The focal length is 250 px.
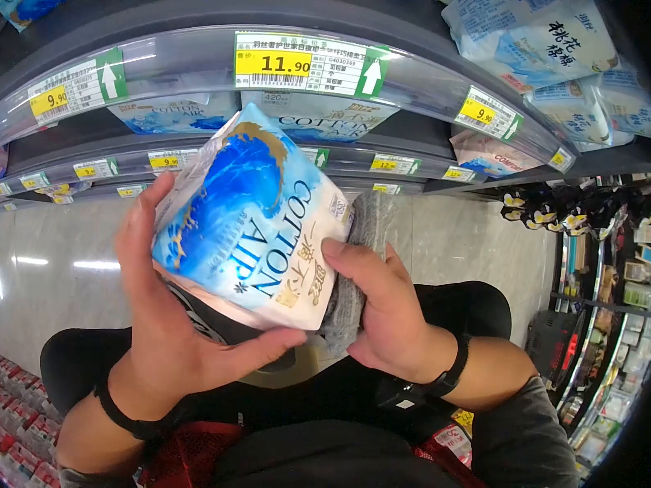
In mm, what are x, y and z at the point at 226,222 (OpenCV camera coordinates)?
(-49, -11, 116)

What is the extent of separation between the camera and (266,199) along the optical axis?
0.444ft

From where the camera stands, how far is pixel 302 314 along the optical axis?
158mm

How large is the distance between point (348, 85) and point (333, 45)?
2.9 centimetres

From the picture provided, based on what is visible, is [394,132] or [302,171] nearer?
[302,171]

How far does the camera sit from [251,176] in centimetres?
12.9

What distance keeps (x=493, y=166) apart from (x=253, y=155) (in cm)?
42.9

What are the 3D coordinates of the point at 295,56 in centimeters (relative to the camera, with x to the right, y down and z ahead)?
(-1.4, -10.7, 11.3)

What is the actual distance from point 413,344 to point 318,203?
5.18 inches

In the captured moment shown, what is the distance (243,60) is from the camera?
0.11 meters

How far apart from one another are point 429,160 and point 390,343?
0.34m

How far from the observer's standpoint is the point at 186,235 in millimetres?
103

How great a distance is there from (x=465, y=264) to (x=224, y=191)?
110.2 centimetres

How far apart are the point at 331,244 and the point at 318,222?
1.8cm

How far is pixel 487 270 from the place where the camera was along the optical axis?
41.41 inches

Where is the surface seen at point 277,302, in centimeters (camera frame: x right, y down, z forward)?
(-2.7, 3.5, 14.2)

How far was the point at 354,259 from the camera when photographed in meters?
0.16

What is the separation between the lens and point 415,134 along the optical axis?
36.8cm

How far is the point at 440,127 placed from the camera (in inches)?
14.85
